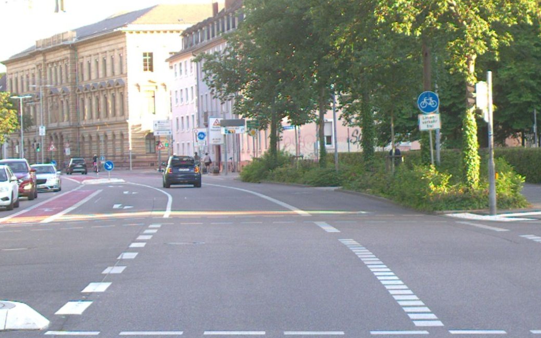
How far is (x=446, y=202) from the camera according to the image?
44.8 m

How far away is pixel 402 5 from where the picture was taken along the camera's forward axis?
43.3 meters

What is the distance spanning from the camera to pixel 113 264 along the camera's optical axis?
2495cm

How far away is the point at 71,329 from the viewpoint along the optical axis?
51.3ft

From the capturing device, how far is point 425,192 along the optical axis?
155 ft

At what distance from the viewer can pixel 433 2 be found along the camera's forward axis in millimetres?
43491

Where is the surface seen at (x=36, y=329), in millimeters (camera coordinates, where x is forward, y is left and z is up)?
(15337, 2018, -1379)

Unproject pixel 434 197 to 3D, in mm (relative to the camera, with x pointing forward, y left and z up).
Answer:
(47127, -4357, -757)

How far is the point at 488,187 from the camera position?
1729 inches

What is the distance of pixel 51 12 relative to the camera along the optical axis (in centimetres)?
4170

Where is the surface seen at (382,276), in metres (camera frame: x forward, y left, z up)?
(21.84, -1.38, -1.32)

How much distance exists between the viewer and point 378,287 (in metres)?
20.3
